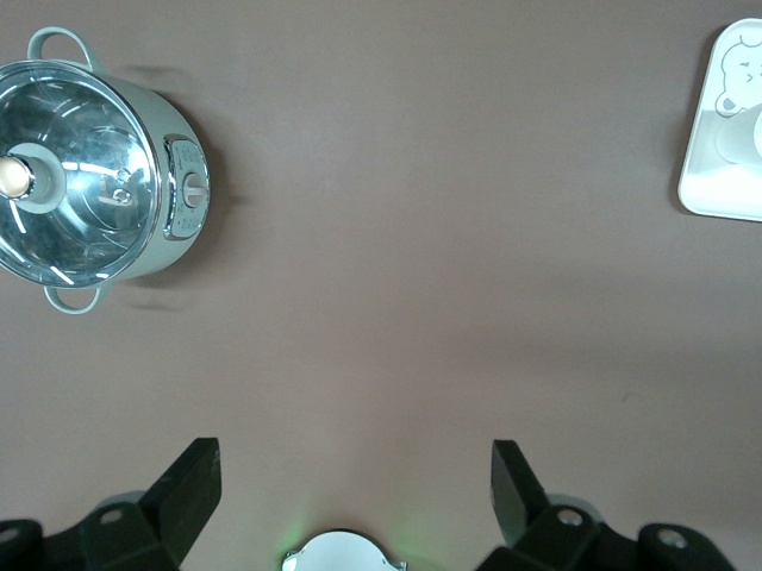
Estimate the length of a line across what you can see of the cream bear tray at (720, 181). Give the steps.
Actual span ≈ 20.7 cm
Edges: (720, 36), (720, 215)
Span in the image = 215 - 36 = 179 px
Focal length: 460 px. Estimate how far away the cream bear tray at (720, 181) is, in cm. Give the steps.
Distance = focal length * actual span / span in the image = 460 * 20.7 / 179 = 53.2 cm
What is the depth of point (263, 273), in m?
0.64
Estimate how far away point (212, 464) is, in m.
0.15
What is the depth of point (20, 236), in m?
0.53
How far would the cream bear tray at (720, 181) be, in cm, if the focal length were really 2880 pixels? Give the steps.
Distance = focal length * actual span / span in the image = 2880 * 20.7 / 179 = 333.1 cm
